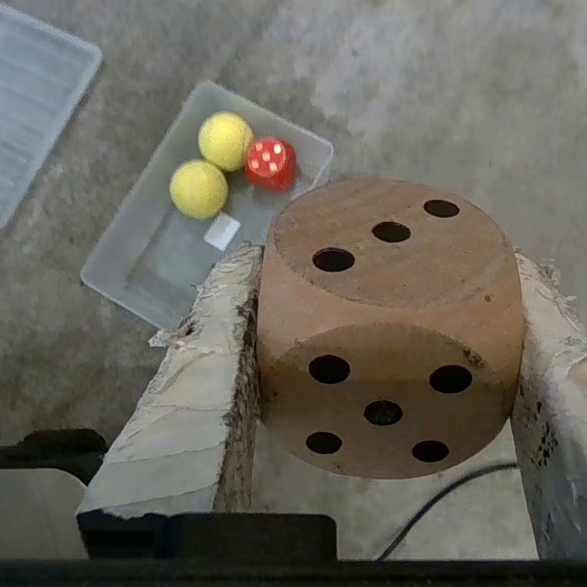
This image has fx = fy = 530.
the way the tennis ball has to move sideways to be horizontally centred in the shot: right.
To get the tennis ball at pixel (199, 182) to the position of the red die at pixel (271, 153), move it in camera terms 8.2 cm right, 3.4 cm up and 0.5 cm forward.
